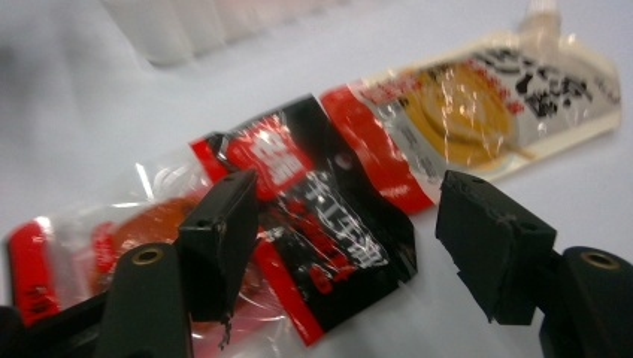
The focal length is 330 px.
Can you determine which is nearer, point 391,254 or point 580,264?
point 580,264

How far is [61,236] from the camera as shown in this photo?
0.158m

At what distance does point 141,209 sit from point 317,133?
98mm

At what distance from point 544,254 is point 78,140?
23.4 centimetres

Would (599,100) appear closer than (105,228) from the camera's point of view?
No

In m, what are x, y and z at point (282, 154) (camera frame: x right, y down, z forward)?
(-0.016, -0.012, 0.159)

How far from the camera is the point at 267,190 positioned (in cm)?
14.8

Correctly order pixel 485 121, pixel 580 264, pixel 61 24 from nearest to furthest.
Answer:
pixel 580 264, pixel 485 121, pixel 61 24

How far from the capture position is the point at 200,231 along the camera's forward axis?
0.067 meters

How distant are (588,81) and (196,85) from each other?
9.07 inches

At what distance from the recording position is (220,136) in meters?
0.169

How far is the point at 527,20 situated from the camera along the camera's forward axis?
20.4 centimetres

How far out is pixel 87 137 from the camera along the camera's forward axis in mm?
196

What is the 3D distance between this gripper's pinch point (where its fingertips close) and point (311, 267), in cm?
3.4

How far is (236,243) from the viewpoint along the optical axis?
3.10 inches

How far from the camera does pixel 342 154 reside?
0.515 ft

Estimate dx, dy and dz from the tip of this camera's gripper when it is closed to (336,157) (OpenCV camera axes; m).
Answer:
(0.001, -0.017, 0.044)

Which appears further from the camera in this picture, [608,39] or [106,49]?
[106,49]

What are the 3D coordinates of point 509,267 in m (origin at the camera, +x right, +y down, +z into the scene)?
(0.042, 0.019, 0.070)

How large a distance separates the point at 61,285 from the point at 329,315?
110 millimetres

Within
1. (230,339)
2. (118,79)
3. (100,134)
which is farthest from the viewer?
(118,79)

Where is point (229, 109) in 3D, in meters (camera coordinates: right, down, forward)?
(-0.054, -0.043, 0.202)

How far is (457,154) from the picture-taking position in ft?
0.521

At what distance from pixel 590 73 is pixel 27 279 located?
0.947 ft

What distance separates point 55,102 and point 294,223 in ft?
0.649

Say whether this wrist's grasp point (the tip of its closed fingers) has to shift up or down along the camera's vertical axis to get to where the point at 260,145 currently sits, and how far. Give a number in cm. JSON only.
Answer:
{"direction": "up", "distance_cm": 2.3}

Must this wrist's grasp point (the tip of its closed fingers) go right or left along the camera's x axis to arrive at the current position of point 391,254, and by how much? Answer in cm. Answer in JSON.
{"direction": "right", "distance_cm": 2.1}
